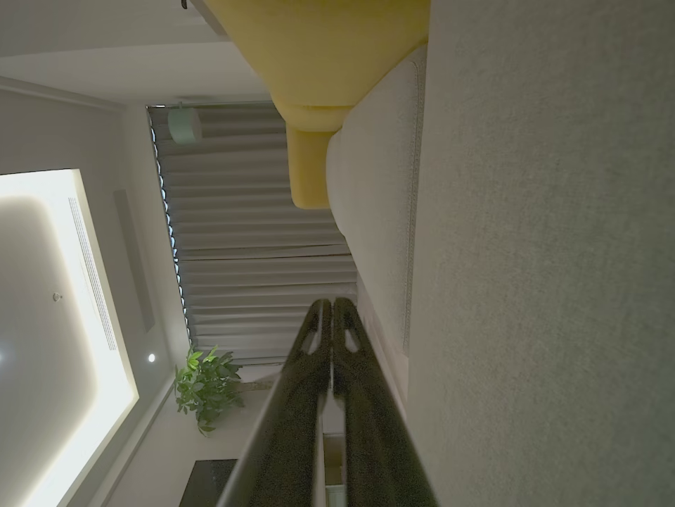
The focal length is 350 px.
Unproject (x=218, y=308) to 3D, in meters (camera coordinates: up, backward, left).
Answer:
(-0.634, -3.956, 1.384)

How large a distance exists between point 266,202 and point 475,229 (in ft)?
11.746

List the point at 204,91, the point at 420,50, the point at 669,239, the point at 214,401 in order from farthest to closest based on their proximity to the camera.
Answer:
the point at 214,401 → the point at 204,91 → the point at 420,50 → the point at 669,239

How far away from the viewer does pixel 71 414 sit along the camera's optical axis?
2331mm

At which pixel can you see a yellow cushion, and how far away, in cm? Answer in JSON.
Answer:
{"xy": [320, 57], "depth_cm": 70.8}

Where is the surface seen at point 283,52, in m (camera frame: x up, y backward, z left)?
(0.386, -0.693, 0.105)

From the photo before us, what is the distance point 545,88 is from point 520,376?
0.148m

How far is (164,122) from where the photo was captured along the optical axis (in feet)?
11.307

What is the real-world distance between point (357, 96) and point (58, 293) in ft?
8.107

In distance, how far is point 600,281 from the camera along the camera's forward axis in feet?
0.462

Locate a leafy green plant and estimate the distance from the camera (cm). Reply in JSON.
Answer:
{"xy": [206, 386], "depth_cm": 316.2}

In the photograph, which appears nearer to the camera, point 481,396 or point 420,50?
point 481,396

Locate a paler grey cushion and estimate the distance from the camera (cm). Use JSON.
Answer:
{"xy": [375, 211], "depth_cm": 71.5}

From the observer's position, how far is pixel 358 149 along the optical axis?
928mm

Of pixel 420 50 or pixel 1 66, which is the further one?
pixel 1 66

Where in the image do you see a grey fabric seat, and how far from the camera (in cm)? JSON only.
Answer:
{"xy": [595, 282], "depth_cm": 14.3}

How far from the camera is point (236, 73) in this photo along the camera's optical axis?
2.214 metres

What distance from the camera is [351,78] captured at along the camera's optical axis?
905 millimetres

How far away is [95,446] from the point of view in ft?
7.732

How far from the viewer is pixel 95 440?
241.0 centimetres

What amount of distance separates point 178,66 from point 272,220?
6.223 feet
